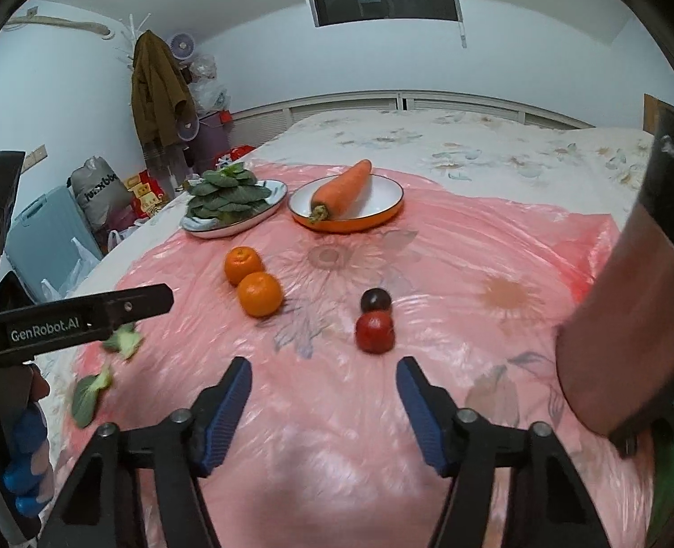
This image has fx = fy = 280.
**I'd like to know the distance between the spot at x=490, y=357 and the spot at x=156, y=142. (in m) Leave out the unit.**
1.939

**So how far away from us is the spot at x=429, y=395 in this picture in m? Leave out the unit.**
0.085

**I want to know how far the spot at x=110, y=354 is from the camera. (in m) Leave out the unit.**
0.223

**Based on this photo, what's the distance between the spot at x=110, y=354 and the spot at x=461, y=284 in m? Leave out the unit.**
0.386

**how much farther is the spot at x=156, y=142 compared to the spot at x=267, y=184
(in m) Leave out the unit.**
0.857

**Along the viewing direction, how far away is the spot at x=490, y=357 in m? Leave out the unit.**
0.189

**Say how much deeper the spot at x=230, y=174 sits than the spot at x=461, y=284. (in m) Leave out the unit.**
0.124

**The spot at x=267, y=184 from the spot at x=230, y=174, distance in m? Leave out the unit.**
0.107

